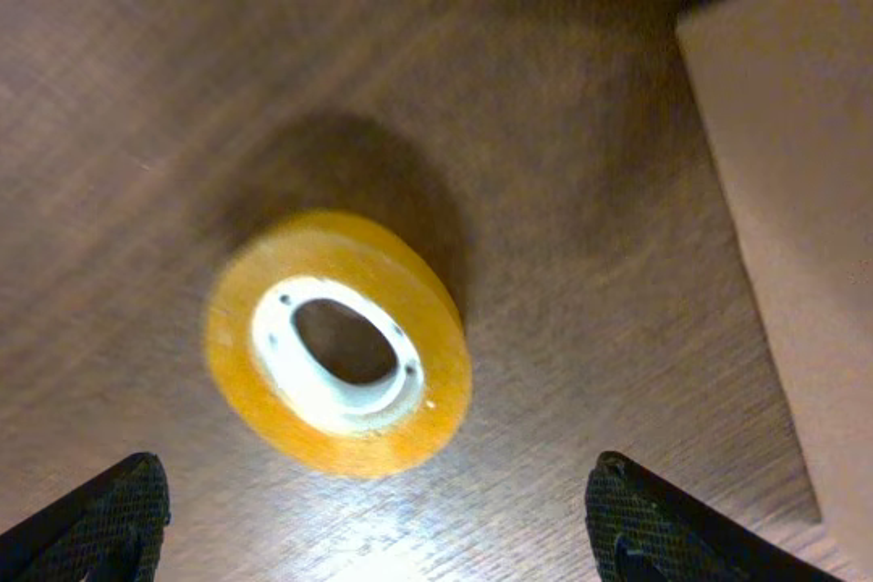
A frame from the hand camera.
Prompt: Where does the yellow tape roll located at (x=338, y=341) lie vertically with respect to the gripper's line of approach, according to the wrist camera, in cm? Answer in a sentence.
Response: That's 0.5 centimetres up, gripper frame.

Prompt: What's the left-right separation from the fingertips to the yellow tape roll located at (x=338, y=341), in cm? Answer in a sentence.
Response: I'd say 1.0 centimetres to the left.

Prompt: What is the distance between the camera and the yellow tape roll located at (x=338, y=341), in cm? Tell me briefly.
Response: Looks like 12.8 centimetres.

